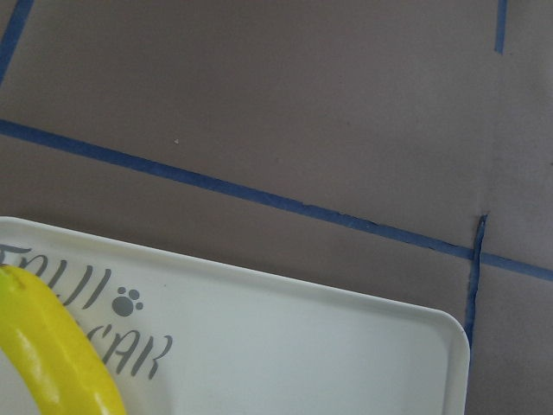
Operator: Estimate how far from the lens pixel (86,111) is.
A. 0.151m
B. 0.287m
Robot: B. 0.287m
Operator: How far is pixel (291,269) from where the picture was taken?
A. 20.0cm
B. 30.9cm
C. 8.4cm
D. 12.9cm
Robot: B. 30.9cm
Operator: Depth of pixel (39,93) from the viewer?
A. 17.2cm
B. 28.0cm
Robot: B. 28.0cm
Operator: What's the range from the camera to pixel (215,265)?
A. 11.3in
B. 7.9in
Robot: A. 11.3in
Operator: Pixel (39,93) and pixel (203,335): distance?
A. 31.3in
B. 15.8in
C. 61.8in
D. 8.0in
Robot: D. 8.0in
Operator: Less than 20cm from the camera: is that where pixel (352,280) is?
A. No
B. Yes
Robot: A. No
